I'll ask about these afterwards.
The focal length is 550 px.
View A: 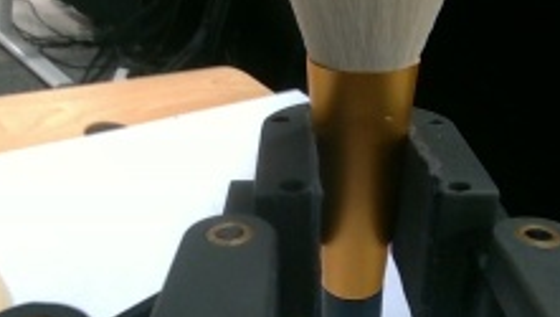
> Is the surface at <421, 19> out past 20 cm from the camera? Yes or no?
No.
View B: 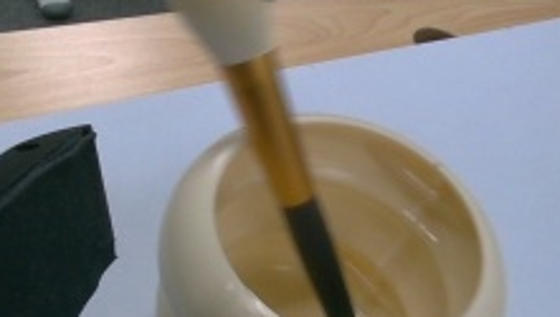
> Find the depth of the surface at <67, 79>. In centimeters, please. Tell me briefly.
Looks like 34.7 cm.
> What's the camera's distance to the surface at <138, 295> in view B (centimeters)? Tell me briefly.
23.1 cm from the camera.
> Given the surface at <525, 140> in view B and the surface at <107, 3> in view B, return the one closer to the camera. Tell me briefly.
Going with the surface at <525, 140> in view B.
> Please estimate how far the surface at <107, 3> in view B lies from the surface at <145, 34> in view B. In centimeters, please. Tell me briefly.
Close to 120.7 cm.
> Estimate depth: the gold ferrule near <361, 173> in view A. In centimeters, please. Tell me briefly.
The gold ferrule near <361, 173> in view A sits about 10.5 cm away.
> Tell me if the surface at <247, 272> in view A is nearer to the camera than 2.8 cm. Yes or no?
No.
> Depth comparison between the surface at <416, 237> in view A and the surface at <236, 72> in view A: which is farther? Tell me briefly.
My answer is the surface at <236, 72> in view A.
